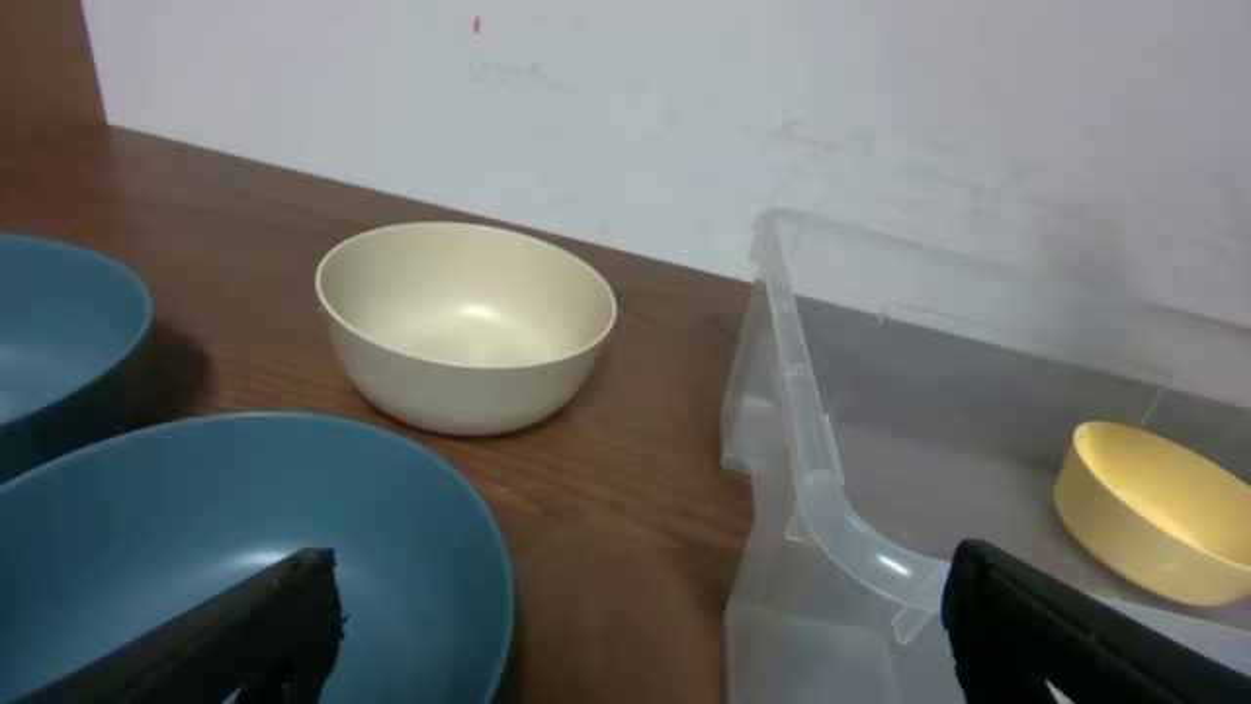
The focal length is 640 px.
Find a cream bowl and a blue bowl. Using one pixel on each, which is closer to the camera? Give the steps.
Cream bowl: at (472, 313), depth ≈ 43.9 cm
Blue bowl: at (153, 517), depth ≈ 24.1 cm
Comparison: 24.1 < 43.9
Closer: blue bowl
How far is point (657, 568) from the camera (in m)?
0.307
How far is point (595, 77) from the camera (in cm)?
53.4
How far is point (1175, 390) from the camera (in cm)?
40.7
